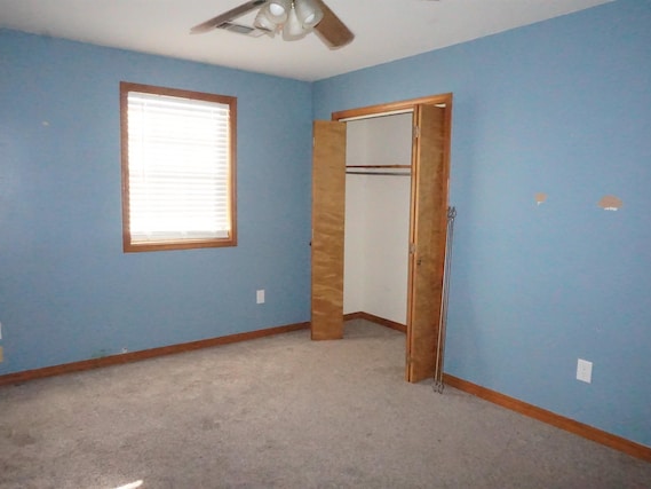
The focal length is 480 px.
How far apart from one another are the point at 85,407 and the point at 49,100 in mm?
2165

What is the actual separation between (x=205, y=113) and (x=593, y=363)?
3475 millimetres

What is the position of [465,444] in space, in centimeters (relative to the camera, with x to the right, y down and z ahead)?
(79, 113, 276)

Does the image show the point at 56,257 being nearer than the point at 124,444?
No

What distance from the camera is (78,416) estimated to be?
2957 millimetres

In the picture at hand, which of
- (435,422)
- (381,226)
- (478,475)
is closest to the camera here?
(478,475)

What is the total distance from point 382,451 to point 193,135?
2957mm

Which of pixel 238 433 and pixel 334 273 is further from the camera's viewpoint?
pixel 334 273

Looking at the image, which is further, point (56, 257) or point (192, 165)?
point (192, 165)

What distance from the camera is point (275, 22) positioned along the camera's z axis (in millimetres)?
2125

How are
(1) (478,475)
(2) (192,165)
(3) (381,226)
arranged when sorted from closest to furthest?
(1) (478,475) < (2) (192,165) < (3) (381,226)

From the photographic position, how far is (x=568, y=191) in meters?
2.95

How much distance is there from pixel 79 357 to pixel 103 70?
2.22 metres

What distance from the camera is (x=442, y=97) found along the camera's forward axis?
3.63m

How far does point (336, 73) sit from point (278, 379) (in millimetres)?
2785

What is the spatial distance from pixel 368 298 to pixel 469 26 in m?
3.03

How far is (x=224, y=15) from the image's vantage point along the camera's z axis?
221 cm

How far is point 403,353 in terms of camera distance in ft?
14.0

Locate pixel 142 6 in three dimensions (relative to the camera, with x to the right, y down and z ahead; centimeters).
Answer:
(-108, -140, 281)

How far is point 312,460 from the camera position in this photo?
2.55m

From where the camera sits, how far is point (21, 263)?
134 inches

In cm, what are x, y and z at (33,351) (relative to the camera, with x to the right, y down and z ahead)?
(-216, 79, 351)

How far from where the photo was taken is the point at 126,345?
3935 millimetres
